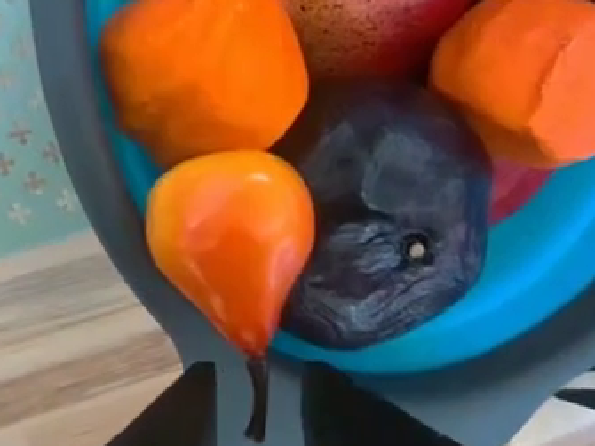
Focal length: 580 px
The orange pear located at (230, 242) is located 29 mm from the end effector's fingertips.
